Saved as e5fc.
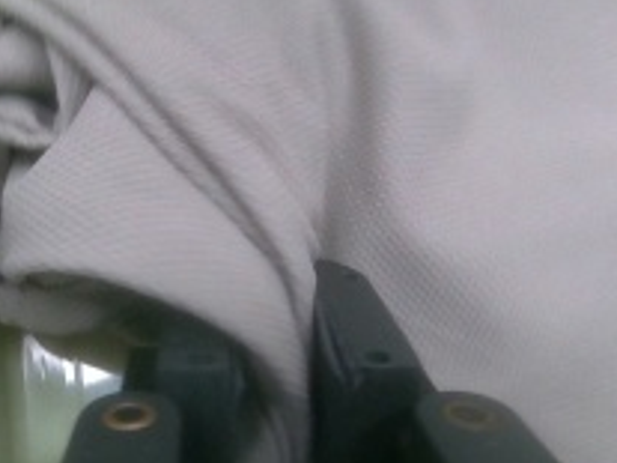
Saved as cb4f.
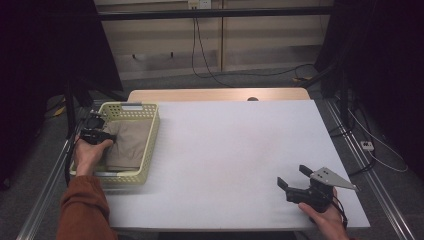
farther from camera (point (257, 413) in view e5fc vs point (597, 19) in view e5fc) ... Point (597, 19) in view e5fc
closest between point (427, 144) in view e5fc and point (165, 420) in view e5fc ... Point (165, 420) in view e5fc
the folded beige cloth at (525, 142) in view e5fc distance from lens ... 12 centimeters
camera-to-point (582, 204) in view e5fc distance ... 11 centimeters
